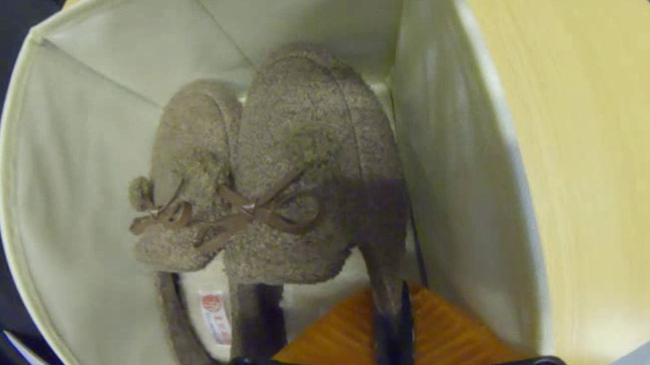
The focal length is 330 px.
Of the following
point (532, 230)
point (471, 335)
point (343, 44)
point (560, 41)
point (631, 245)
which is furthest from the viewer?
point (560, 41)

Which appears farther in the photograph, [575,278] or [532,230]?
[575,278]

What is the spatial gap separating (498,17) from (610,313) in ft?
1.158

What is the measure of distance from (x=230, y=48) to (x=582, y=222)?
303mm

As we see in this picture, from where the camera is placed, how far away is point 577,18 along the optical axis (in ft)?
0.755

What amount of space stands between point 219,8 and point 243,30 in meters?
0.024

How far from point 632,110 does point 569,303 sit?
23.4 cm

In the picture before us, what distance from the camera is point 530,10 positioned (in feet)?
0.784

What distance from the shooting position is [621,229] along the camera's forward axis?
7.84 inches

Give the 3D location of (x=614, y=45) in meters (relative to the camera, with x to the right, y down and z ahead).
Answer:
(0.313, -0.169, 0.220)

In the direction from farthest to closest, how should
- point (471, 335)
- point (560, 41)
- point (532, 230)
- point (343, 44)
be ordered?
point (560, 41) > point (343, 44) > point (471, 335) > point (532, 230)

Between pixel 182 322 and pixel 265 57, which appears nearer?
pixel 265 57

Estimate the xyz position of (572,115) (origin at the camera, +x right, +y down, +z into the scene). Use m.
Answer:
(0.217, -0.064, 0.221)

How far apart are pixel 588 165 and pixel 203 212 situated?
11.61 inches

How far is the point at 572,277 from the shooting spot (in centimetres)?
20.4

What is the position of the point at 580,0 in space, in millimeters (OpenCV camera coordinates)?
(289, -244, 232)

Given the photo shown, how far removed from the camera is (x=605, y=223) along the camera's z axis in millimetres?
204

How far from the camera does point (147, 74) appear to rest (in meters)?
0.182

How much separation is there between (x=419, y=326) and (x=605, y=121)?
0.279m

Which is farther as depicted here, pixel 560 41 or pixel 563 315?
pixel 560 41

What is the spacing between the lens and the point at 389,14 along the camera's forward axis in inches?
5.42

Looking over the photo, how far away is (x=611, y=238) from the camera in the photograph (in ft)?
0.658

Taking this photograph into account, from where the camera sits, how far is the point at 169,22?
0.131m
